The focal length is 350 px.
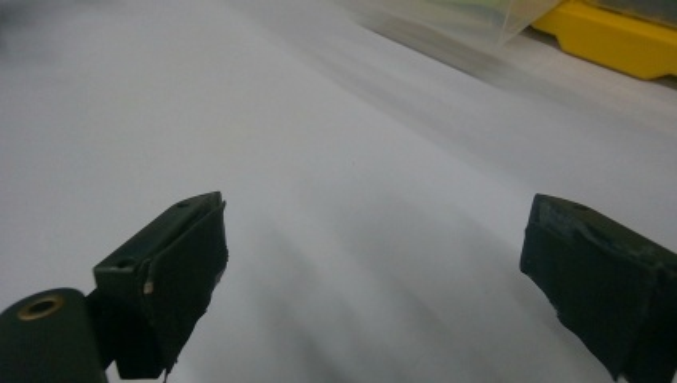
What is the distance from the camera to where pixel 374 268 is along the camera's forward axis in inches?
5.50

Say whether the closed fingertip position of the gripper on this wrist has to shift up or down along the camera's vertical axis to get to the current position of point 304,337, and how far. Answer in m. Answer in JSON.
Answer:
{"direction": "down", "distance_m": 0.046}

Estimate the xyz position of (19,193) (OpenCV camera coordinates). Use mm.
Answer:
(-166, 1, 180)

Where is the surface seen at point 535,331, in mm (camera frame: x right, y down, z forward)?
(69, 49, 121)

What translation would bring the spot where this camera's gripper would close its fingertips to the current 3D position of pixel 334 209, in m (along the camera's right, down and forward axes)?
(-0.010, 0.002, 0.047)

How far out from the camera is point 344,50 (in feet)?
0.818

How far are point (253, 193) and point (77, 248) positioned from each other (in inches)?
3.21

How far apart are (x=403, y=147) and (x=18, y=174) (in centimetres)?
21.0

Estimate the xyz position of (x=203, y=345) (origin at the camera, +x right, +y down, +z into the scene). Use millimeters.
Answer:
(-49, 56, 126)

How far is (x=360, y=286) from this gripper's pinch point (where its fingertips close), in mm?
39

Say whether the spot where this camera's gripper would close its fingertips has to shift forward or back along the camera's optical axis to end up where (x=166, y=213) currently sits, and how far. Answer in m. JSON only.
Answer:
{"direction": "back", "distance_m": 0.034}

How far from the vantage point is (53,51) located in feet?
0.900

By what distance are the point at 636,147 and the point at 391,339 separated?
0.516ft

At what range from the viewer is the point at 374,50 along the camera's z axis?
24.7 centimetres

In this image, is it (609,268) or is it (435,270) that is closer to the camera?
(609,268)

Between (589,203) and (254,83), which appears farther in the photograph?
(254,83)

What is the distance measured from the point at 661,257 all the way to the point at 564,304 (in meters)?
0.023

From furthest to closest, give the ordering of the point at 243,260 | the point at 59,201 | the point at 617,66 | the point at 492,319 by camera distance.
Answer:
the point at 617,66
the point at 59,201
the point at 243,260
the point at 492,319

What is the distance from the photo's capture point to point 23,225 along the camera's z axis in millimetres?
166

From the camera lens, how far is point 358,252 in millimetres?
145

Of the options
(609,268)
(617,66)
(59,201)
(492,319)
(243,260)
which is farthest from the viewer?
(617,66)

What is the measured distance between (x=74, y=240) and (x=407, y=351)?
6.09 inches

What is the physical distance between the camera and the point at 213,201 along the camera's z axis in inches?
3.41

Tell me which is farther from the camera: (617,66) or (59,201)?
(617,66)

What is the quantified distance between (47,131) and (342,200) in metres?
0.191

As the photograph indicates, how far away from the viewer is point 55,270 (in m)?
0.149

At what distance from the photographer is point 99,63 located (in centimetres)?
26.0
